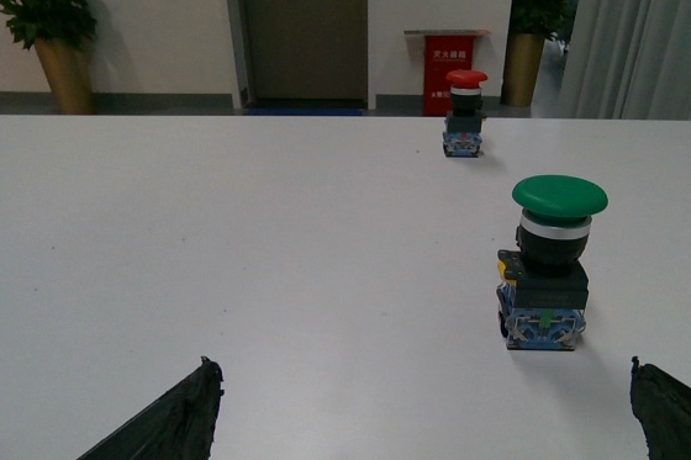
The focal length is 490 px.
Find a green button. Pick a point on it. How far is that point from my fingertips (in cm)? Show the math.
Where the fingertips would meet: at (417, 377), depth ≈ 10.0 cm
Green button: at (554, 199), depth ≈ 20.0 cm
Ahead = object depth - fingertip depth = 20.0 - 10.0 = 10.0 cm
Right of the fingertips ≈ 6.4 cm
Down from the fingertips ≈ -5.0 cm
Distance = √(ahead² + right² + down²) = √(10.0² + 6.4² + (-5.0)²) = 12.9 cm
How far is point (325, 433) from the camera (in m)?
0.200
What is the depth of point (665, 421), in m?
0.088
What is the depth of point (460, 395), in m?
0.217
